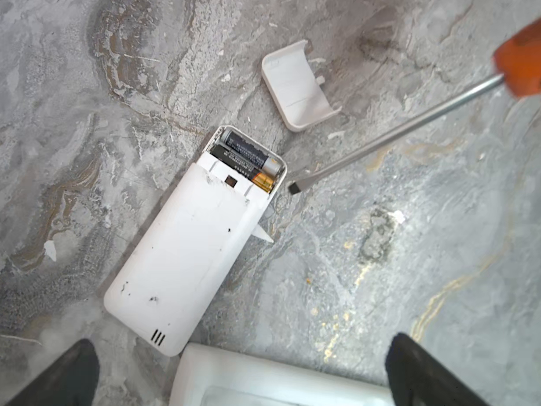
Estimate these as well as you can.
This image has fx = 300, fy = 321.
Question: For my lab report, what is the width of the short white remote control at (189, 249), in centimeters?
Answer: roughly 5 centimeters

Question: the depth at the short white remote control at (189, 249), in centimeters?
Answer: roughly 17 centimeters

